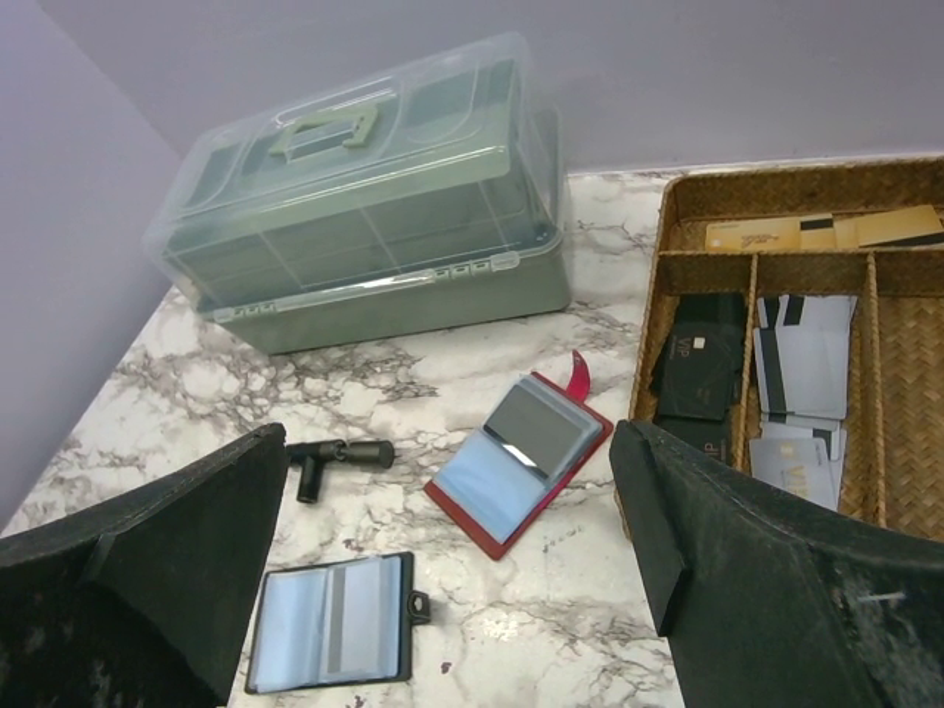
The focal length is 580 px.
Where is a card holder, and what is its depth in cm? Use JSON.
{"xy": [539, 435], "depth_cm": 52.0}
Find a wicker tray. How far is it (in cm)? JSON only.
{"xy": [896, 310], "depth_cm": 48.7}
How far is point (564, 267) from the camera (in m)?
0.56
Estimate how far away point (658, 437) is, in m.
0.13
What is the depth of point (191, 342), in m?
0.81
